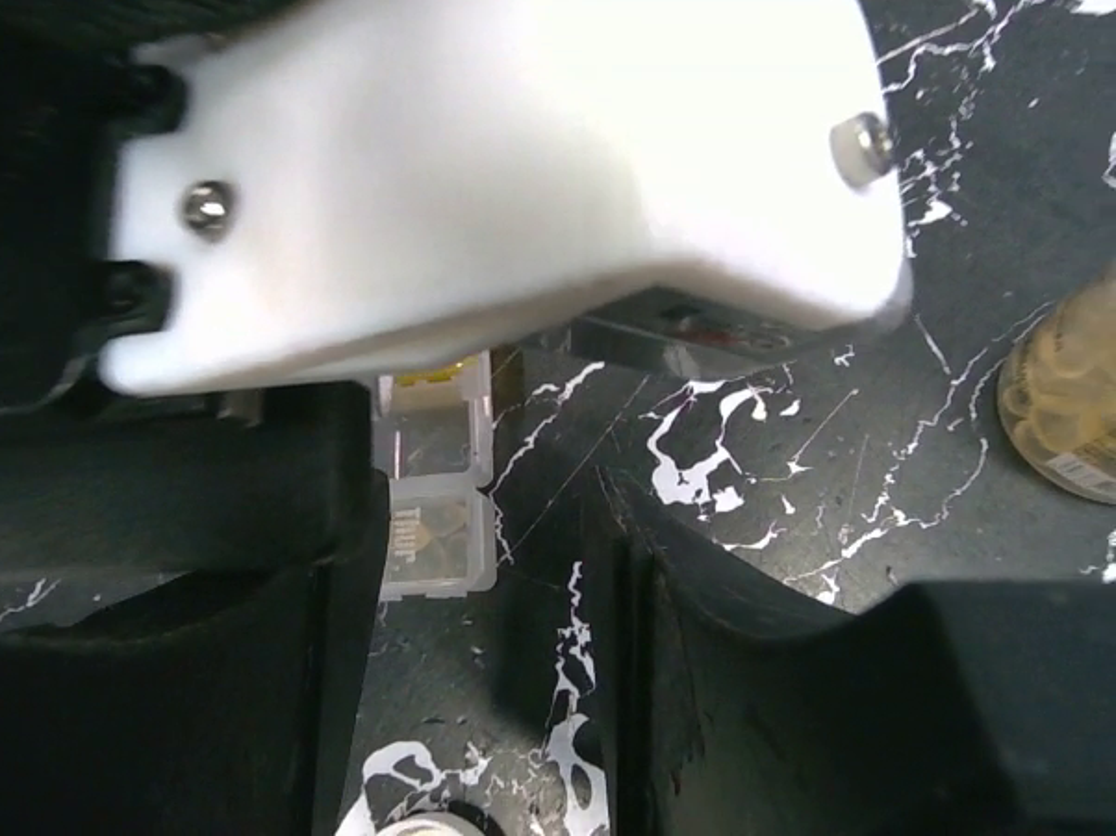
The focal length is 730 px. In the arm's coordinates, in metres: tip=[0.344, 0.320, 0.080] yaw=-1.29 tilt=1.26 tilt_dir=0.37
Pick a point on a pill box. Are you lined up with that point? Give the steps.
Pill box: at (431, 512)
Where the gripper would land if lowered vertically: (484, 480)
Gap right in the picture ~ -0.026 m
Gap up in the picture ~ 0.003 m
Picture right, in the arm's axes = (cos(yaw), sin(yaw)) = (cos(-1.29), sin(-1.29)) = (0.277, -0.961)
Picture up, in the arm's axes = (-sin(yaw), cos(yaw)) = (0.961, 0.277)
Move = gap right * picture right + gap up * picture up = -0.026 * (0.277, -0.961) + 0.003 * (0.961, 0.277) = (-0.004, 0.026) m
Goal = tip + move = (0.344, 0.320) + (-0.004, 0.026) = (0.340, 0.346) m
Length of the move = sqrt((-0.004)**2 + 0.026**2) = 0.026 m
Lined up (within 0.02 m)? 0.026 >= 0.02, so no
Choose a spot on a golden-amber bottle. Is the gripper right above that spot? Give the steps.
Golden-amber bottle: at (1061, 410)
Where the gripper would land if lowered vertically: (484, 480)
Gap right in the picture ~ 0.121 m
Gap up in the picture ~ 0.015 m
Picture right, in the arm's axes = (cos(yaw), sin(yaw)) = (cos(-1.29), sin(-1.29)) = (0.277, -0.961)
Picture up, in the arm's axes = (-sin(yaw), cos(yaw)) = (0.961, 0.277)
Move = gap right * picture right + gap up * picture up = 0.121 * (0.277, -0.961) + 0.015 * (0.961, 0.277) = (0.048, -0.112) m
Goal = tip + move = (0.344, 0.320) + (0.048, -0.112) = (0.392, 0.208) m
Length of the move = sqrt(0.048**2 + (-0.112)**2) = 0.122 m
Lined up (within 0.02 m)? 0.122 >= 0.02, so no
